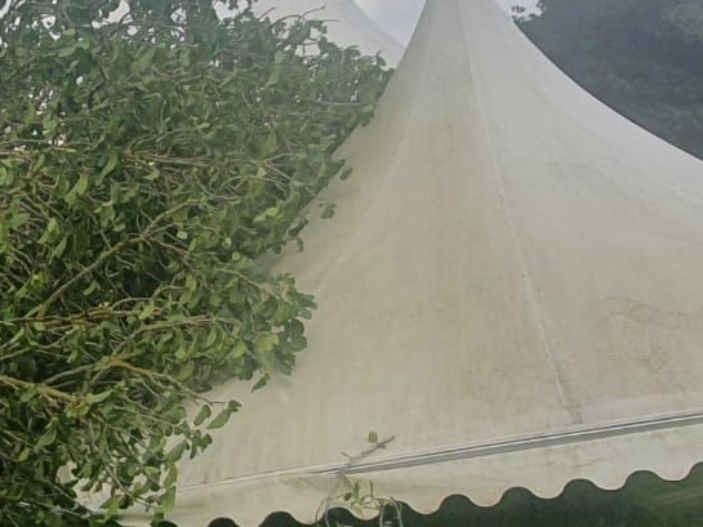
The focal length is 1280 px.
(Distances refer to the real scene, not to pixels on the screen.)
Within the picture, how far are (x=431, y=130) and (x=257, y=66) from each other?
2.41ft

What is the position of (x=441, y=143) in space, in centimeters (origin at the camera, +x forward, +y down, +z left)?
(512, -46, -33)

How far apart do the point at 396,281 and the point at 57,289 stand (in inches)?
53.5

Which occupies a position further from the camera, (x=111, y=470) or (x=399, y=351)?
(x=399, y=351)

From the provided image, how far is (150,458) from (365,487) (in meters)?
1.05

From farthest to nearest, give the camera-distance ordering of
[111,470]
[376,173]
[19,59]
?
[376,173], [19,59], [111,470]

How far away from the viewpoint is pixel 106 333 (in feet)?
13.1

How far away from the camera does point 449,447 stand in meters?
4.37

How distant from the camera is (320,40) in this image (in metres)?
5.74

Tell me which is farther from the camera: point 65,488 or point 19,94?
point 19,94

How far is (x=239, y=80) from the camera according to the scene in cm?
487

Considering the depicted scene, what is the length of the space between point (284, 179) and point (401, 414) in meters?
1.04

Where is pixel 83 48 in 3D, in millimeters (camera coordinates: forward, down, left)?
(4014, -690, 849)

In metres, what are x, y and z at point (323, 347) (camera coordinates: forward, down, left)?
(4.65, 0.30, 0.11)

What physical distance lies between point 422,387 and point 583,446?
0.55 m

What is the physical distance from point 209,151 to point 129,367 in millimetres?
1014

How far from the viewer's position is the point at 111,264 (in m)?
4.27

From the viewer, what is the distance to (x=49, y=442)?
3437 millimetres

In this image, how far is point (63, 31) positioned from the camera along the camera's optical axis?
4504 millimetres

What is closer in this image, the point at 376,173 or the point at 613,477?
the point at 613,477

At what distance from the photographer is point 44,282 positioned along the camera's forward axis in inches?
146

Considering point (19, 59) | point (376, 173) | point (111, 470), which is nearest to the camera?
point (111, 470)

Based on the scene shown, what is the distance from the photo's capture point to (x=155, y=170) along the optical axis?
4184mm
